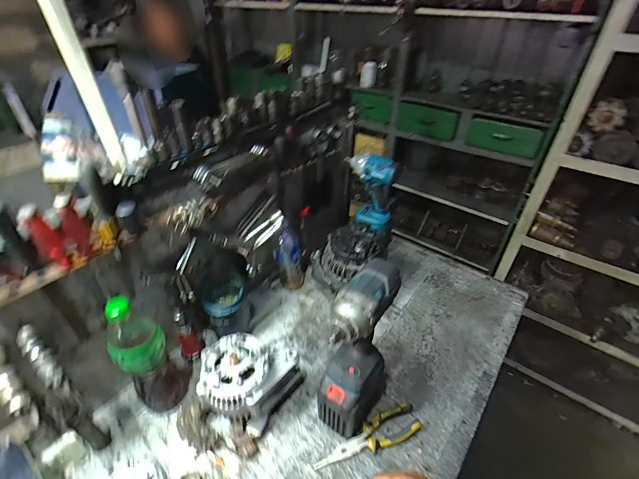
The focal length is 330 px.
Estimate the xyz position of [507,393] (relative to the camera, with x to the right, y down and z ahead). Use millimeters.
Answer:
(898, 738, 1569)

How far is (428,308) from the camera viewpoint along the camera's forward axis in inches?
32.96

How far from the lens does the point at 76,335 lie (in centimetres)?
52.0

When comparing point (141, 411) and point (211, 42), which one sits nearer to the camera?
point (141, 411)

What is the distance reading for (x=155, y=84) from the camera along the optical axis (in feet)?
2.281

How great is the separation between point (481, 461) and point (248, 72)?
2.618 meters

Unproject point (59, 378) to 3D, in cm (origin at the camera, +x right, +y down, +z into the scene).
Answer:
(-33.5, 17.9, 42.3)

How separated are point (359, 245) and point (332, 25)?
1.595 metres

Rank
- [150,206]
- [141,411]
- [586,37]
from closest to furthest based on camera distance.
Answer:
[150,206]
[141,411]
[586,37]

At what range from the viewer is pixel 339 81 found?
79.5cm

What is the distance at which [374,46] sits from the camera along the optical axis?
163.9cm

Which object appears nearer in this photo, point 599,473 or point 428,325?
point 428,325

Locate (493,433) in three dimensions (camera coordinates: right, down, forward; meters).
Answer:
(0.818, 0.912, 1.538)

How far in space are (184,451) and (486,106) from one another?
1.610m

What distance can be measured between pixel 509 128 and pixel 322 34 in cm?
120.3

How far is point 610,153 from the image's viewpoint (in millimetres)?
1005

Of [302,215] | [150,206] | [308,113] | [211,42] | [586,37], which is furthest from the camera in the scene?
[211,42]

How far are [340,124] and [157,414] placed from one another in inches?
30.53

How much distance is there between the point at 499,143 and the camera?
1.313 metres

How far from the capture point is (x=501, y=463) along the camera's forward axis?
1.489 metres

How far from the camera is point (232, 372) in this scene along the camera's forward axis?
0.549 meters

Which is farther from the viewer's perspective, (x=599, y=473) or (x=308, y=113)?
(x=599, y=473)

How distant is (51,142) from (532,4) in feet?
5.565
